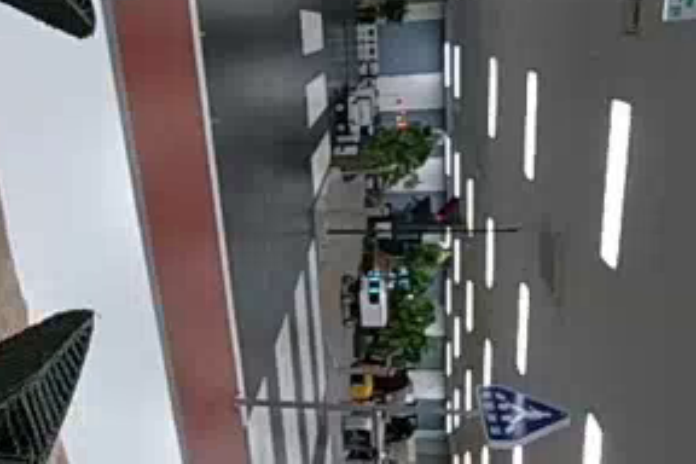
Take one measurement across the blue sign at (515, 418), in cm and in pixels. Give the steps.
True size: about 48.6 cm
Edges: (482, 418), (569, 418)
Size in pixels = 569 - 482 = 87 px
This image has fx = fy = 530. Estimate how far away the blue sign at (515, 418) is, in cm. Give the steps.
Depth = focal length * true size / size in pixels = 530 * 48.6 / 87 = 296.1 cm
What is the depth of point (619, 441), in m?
3.95
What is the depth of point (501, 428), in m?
2.96
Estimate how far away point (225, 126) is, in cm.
355.2
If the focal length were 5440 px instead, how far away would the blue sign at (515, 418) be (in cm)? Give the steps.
Depth = focal length * true size / size in pixels = 5440 * 48.6 / 87 = 3038.9 cm
